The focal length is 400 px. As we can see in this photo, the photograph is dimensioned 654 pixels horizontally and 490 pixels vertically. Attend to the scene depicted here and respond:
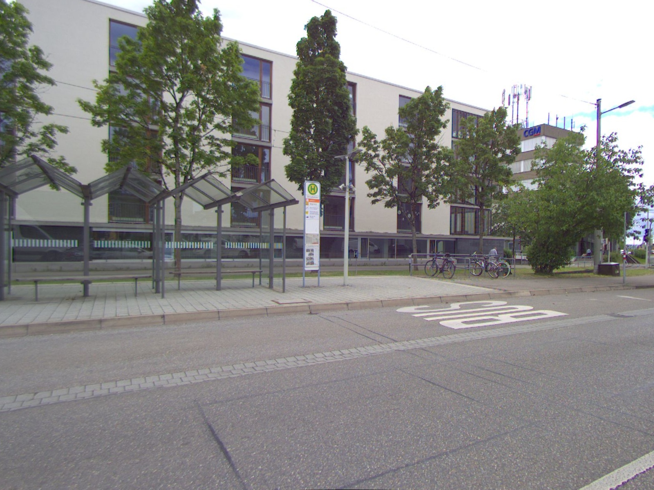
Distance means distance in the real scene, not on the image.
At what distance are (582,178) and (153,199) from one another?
55.8 ft

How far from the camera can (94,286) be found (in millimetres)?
10858

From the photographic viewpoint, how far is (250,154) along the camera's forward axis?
733 inches

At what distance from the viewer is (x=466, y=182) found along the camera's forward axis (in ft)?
95.3

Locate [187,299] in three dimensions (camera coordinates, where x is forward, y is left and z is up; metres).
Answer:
(9.05, 3.07, -1.16)

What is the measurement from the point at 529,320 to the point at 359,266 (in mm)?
16492

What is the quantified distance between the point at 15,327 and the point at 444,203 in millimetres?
31467

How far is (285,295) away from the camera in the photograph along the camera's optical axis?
10.0m

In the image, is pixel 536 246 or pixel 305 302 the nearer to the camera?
pixel 305 302

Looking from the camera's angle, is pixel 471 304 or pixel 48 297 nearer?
pixel 48 297

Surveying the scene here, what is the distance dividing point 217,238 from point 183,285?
1.62m

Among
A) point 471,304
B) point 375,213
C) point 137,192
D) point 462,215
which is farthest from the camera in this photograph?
point 462,215

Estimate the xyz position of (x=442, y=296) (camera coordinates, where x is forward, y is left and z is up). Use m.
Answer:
(11.07, -3.23, -1.37)

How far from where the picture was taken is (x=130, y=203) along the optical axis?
2540cm

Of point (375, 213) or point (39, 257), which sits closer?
point (39, 257)

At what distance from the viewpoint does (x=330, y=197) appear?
104 feet

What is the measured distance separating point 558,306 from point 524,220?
832cm

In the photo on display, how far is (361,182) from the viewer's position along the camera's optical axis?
2991cm

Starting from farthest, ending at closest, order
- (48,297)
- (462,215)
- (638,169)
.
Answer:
1. (462,215)
2. (638,169)
3. (48,297)

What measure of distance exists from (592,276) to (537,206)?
465cm

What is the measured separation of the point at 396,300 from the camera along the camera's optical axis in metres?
10.2

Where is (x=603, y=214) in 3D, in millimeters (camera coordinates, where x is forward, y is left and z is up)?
(17022, -12184, 1274)

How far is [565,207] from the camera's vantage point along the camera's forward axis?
16587 mm
